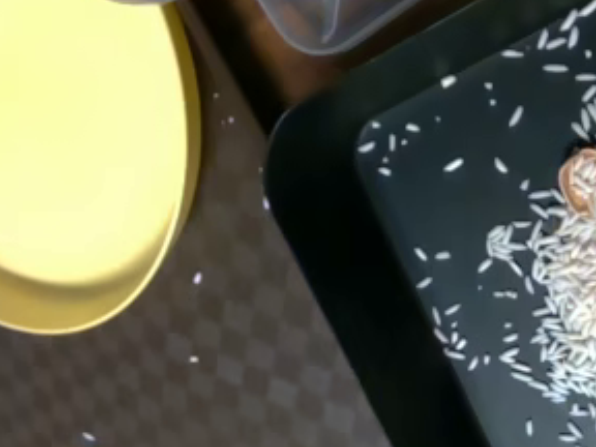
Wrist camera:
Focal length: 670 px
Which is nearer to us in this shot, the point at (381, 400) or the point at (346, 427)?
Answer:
the point at (381, 400)
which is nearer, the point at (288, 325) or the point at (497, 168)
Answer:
the point at (497, 168)
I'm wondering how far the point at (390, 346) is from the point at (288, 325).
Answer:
4.8 cm
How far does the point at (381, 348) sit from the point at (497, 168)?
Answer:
7.0 cm
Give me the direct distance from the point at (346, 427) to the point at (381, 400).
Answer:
4.7 cm
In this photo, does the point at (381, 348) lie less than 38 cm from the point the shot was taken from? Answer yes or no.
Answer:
yes
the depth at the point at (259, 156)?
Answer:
24.4 cm
